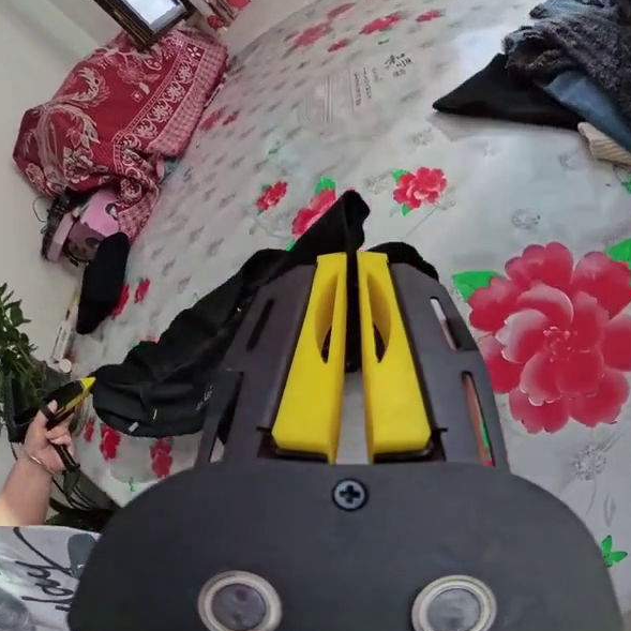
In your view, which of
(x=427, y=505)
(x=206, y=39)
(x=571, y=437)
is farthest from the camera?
(x=206, y=39)

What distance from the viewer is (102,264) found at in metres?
0.876

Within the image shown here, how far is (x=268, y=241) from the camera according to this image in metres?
0.534

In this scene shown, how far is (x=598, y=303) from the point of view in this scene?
22.2 cm

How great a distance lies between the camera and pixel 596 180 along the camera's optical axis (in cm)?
24.1

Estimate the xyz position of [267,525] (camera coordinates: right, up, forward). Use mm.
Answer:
(-9, -38, 48)

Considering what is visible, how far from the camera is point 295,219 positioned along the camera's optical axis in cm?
51.8

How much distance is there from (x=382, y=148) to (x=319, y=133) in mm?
193

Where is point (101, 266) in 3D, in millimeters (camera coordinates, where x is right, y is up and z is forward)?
(-731, 137, 871)

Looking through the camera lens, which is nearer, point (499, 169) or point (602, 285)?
point (602, 285)

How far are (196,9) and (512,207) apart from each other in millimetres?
1792

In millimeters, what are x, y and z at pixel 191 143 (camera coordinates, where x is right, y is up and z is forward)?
(-526, 679, 1037)

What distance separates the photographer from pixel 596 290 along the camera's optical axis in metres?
0.226

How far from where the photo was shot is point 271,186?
0.596 meters

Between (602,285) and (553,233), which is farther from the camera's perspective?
(553,233)

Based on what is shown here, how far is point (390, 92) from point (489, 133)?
26.5 cm

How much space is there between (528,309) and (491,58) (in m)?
0.513

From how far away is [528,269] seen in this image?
27.7cm

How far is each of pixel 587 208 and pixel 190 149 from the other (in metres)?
1.242

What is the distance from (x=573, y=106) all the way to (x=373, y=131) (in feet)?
1.154

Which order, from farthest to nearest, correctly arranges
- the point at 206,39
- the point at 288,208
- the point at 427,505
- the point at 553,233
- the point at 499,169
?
the point at 206,39
the point at 288,208
the point at 499,169
the point at 553,233
the point at 427,505

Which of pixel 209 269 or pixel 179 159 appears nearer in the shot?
pixel 209 269

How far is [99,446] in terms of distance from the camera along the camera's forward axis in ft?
2.202
